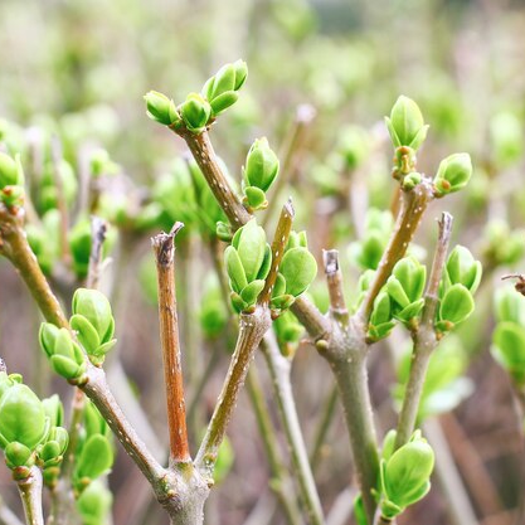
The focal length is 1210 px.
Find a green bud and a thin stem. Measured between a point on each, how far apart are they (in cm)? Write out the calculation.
Green bud: pixel (407, 476), depth ≈ 26.8 cm
Thin stem: pixel (246, 349), depth ≈ 25.6 cm
Gap across the image ≈ 4.5 cm
Depth gap = 26.8 - 25.6 = 1.2 cm
Distance = √(gap across the image² + depth gap²) = √(4.5² + 1.2²) = 4.7 cm
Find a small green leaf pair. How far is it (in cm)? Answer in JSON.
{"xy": [23, 427], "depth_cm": 25.0}
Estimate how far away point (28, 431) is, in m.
0.25
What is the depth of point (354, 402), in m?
0.28
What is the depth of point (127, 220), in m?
0.37
